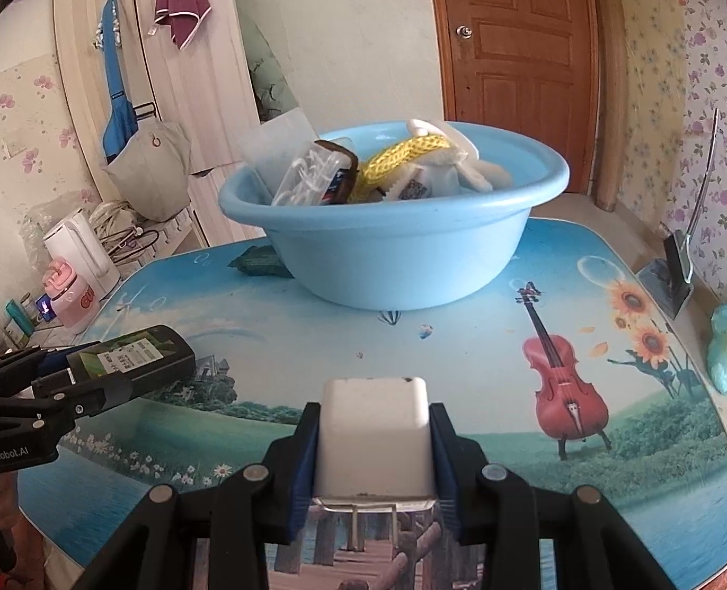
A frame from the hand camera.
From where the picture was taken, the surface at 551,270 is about 23.3 centimetres away.
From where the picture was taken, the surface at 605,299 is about 19.8 centimetres away.
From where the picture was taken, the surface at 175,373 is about 18.1 centimetres away.
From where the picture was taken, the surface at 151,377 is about 16.2 centimetres away.
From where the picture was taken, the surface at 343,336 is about 20.8 centimetres away.
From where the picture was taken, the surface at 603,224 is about 126.8 centimetres away.
